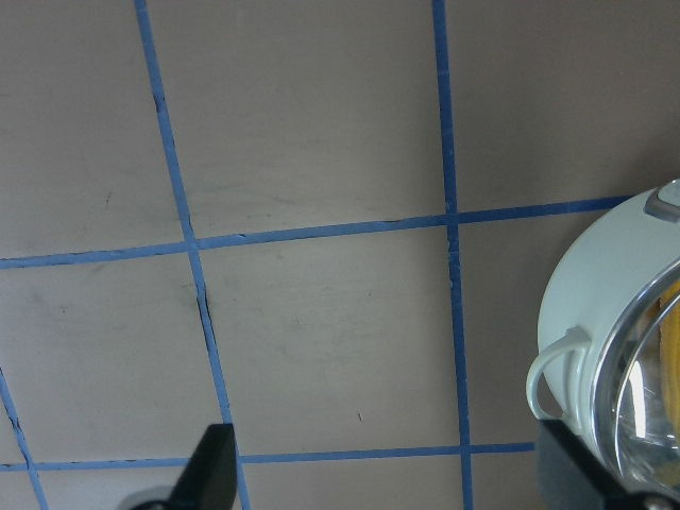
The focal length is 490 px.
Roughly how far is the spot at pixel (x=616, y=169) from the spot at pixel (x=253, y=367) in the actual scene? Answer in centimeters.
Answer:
Close to 37.4 cm.
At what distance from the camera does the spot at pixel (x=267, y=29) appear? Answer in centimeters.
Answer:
Roughly 39.9 cm from the viewpoint.
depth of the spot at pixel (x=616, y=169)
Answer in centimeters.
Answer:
Approximately 40.7 cm.
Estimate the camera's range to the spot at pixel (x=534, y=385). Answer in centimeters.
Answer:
That's 33.9 cm.
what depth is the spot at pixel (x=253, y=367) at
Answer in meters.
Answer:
It's 0.489 m away.
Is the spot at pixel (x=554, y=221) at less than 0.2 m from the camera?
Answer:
No.
